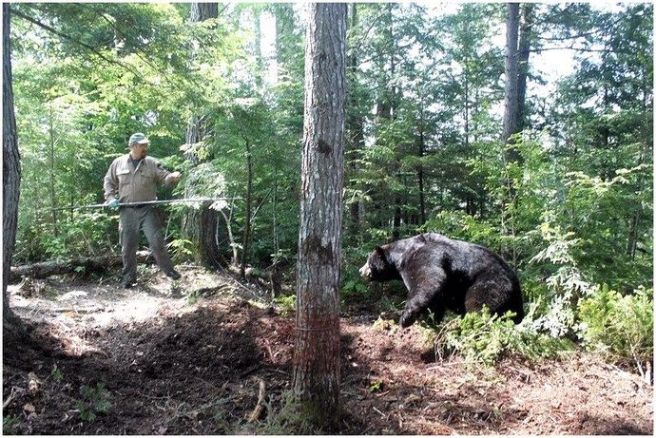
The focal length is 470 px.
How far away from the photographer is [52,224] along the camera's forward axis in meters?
9.55

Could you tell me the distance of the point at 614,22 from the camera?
1403 centimetres

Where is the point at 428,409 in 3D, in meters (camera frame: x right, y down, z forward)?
(0.86, 1.63, 4.05)

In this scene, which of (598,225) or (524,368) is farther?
(598,225)

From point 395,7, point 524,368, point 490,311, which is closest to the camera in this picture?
point 524,368

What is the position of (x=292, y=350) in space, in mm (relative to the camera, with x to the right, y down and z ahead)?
(-391, 1439, 5180)

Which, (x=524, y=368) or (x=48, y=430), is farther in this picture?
(x=524, y=368)

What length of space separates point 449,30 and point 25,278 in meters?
11.8

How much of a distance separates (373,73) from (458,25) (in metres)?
2.82

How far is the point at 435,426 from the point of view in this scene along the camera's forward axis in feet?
12.3

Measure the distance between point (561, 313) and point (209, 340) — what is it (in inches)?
162

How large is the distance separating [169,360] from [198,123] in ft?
18.1

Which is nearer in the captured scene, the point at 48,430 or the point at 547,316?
the point at 48,430

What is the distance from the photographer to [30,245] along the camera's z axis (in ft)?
30.3

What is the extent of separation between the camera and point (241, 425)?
147 inches

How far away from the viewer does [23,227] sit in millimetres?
9477

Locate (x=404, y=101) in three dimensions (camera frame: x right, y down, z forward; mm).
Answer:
(1712, -2637, 10562)

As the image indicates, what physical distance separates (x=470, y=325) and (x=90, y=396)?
3863 millimetres

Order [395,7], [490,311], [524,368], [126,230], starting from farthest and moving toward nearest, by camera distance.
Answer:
[395,7]
[126,230]
[490,311]
[524,368]

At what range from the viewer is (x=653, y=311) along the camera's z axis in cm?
474

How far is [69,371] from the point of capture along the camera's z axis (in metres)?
4.38

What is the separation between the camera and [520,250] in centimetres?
731

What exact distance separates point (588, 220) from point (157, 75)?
20.6 ft
